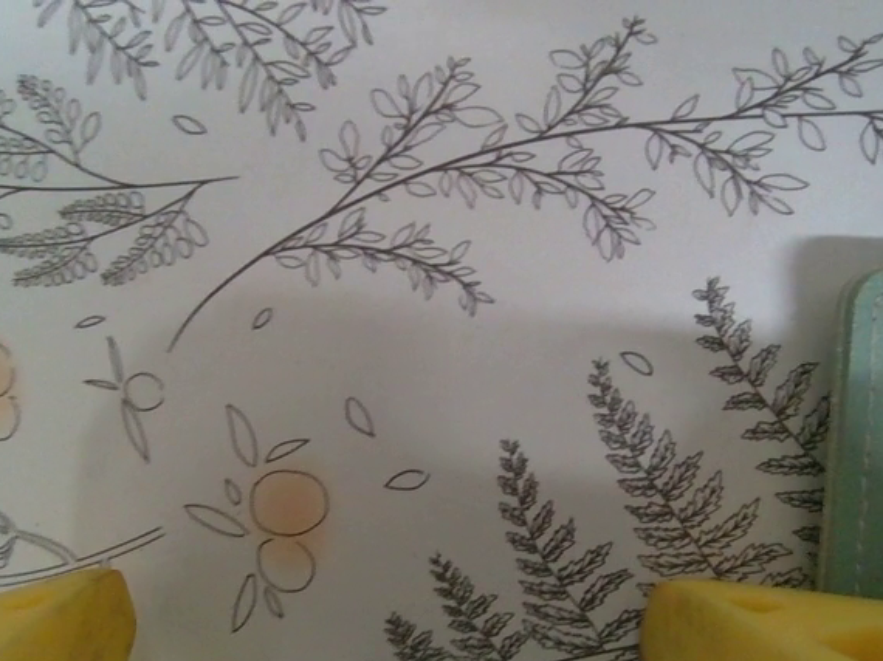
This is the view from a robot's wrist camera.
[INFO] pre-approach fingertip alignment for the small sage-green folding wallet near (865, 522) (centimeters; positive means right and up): +6.1, +1.6
